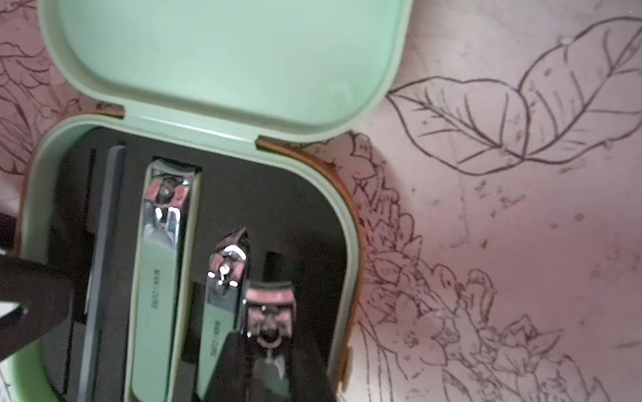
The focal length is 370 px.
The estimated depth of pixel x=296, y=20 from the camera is 92 mm.
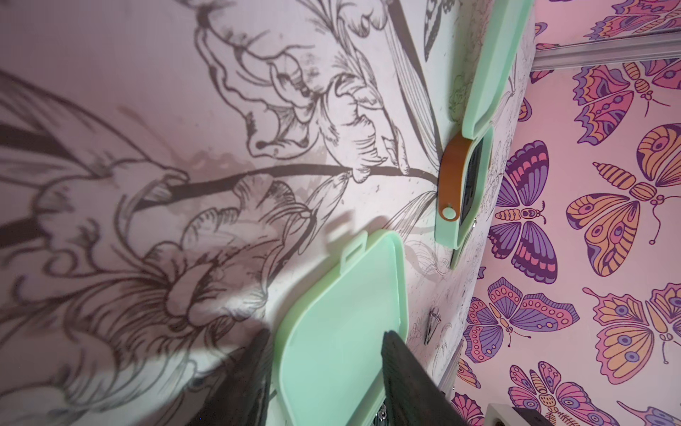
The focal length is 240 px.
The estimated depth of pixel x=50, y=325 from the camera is 49 mm.
